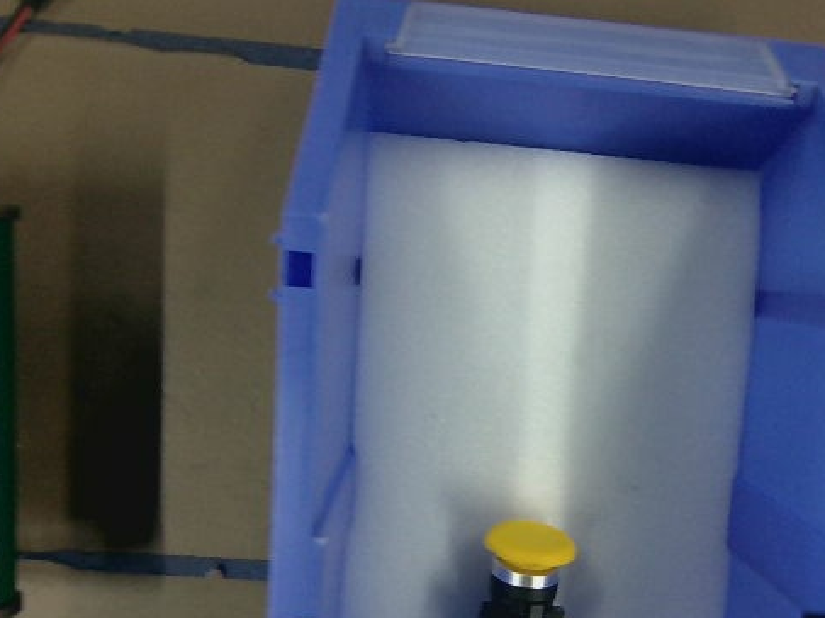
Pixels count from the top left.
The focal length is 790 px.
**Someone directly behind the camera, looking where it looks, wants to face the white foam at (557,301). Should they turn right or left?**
Right

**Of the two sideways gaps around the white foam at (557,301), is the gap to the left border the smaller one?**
No

